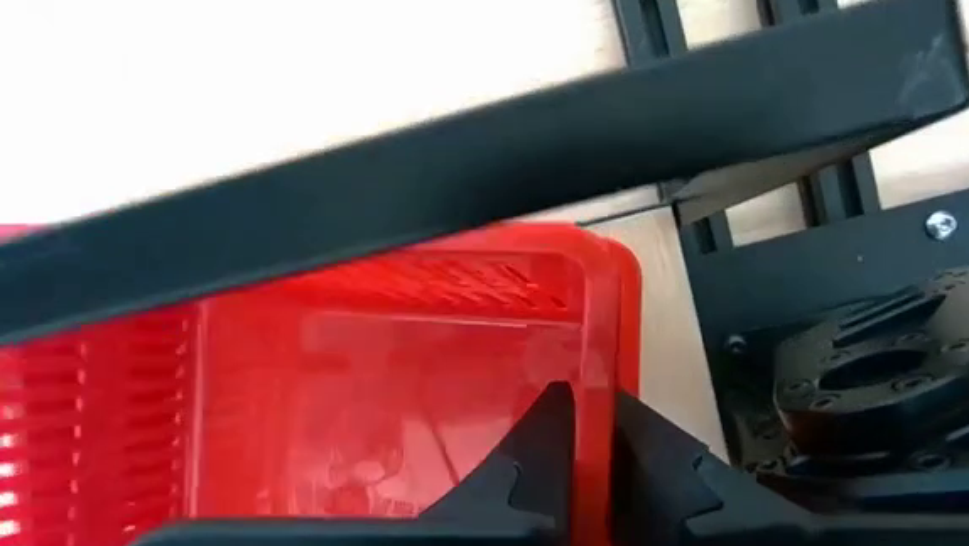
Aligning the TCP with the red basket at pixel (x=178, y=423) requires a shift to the left.
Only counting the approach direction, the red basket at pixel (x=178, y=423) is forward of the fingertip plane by 60 mm.
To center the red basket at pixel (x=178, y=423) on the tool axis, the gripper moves 130 mm to the left and 44 mm down.
